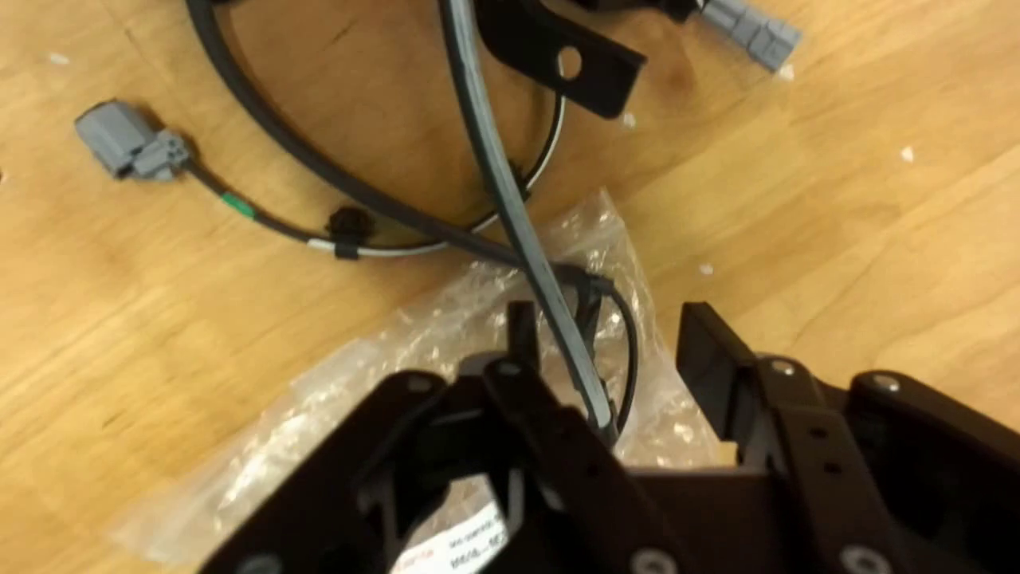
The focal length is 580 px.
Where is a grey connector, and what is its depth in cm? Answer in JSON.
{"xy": [143, 154], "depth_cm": 23.6}
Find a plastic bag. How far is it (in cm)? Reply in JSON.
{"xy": [178, 524], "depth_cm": 28.0}
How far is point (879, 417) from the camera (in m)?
0.115
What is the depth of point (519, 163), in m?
0.262
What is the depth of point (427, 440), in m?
0.112
